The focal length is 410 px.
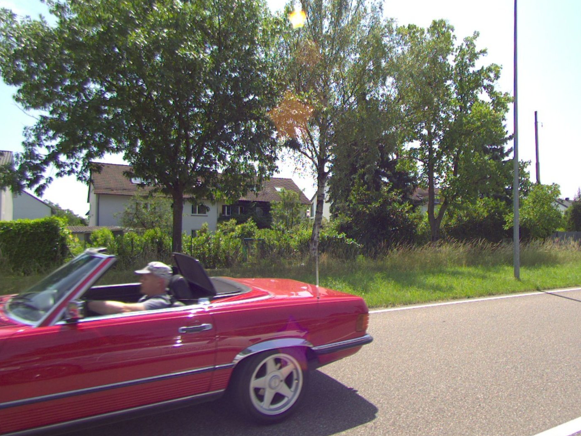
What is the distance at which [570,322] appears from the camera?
6445 millimetres

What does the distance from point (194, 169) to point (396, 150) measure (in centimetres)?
1208

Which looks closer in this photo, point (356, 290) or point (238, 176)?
point (356, 290)

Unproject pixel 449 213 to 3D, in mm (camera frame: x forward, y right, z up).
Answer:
(26415, 10419, 295)

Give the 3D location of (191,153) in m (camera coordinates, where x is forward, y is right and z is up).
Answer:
(15.05, -3.58, 2.25)

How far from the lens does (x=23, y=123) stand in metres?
12.1

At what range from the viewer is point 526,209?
24.1 m

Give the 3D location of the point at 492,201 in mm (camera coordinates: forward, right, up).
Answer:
(26946, 13558, 1059)

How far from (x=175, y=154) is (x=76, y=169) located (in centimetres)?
322

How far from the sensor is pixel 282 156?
64.0 ft

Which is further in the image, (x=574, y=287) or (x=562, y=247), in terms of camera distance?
(x=562, y=247)

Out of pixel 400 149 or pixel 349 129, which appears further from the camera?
pixel 400 149

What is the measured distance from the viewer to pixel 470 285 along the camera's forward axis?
970cm

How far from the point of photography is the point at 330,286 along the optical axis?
3.62 m

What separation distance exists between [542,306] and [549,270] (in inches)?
248

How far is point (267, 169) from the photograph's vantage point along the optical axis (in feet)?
60.0

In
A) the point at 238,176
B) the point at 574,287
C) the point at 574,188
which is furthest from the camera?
the point at 574,188

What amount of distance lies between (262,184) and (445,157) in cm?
1220

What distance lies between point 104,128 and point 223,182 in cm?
572

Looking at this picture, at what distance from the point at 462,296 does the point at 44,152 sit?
11.7 meters

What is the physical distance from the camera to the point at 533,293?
30.9 feet

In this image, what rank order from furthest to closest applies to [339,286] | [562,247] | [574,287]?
[562,247] > [574,287] > [339,286]

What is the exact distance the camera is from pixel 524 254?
16852mm
